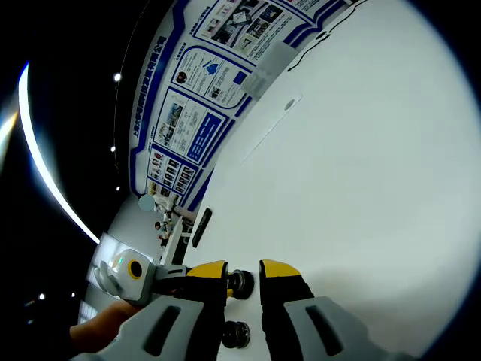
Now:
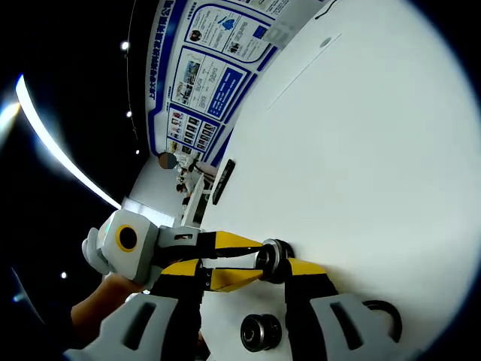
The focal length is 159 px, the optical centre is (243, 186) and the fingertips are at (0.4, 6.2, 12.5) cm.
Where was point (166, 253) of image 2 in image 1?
[161, 283]
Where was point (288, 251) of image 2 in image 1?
[249, 278]
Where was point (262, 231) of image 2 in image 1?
[233, 265]
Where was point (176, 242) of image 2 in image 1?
[170, 275]
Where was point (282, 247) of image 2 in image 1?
[244, 275]
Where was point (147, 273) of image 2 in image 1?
[148, 297]
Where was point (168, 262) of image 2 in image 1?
[164, 290]
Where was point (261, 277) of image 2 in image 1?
[232, 294]
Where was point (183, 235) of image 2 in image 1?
[174, 271]
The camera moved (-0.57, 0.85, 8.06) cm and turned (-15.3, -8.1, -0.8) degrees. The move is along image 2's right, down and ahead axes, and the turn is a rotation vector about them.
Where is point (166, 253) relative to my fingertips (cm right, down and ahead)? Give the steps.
Same point in image 1: (161, 283)
Lens distortion: too large to triangulate
Depth ≈ 15.6 cm
Right of the camera ≈ -8.8 cm
Down from the camera ≈ 7.6 cm
From the fingertips = (right, down, depth) − fingertips = (-8.8, 7.6, 15.6) − (0.4, 6.2, 12.5) = (-9.2, 1.4, 3.1) cm
Would the fingertips close on that exact spot? no
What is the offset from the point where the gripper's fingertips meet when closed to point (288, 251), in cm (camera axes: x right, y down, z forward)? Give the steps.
Same point in image 1: (249, 278)
Lens distortion: too large to triangulate
Depth ≈ 13.1 cm
Right of the camera ≈ 4.1 cm
Down from the camera ≈ 5.9 cm
From the fingertips = (right, down, depth) − fingertips = (4.1, 5.9, 13.1) − (0.4, 6.2, 12.5) = (3.7, -0.3, 0.6) cm
Would the fingertips close on that exact spot? maybe
